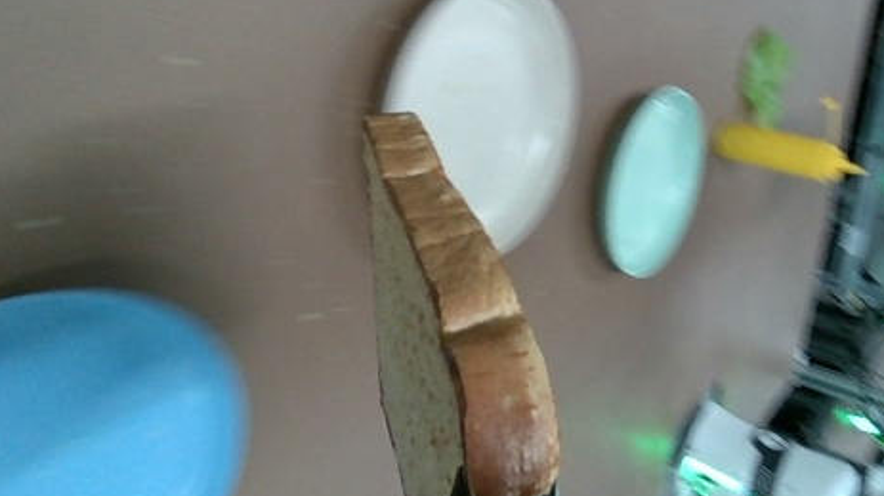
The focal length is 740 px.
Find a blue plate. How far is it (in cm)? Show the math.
Location: (652, 189)
Opposite edges: (631, 273), (677, 88)
Span in the image = √((677 - 631)² + (273 - 88)²) = 191 px
Physical span ≈ 20.4 cm
Distance from the camera = focal length × physical span / span in the image = 740 × 20.4 / 191 = 79.0 cm
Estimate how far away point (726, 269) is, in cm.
116.2
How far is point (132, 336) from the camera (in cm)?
34.8
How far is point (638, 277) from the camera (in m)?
0.867
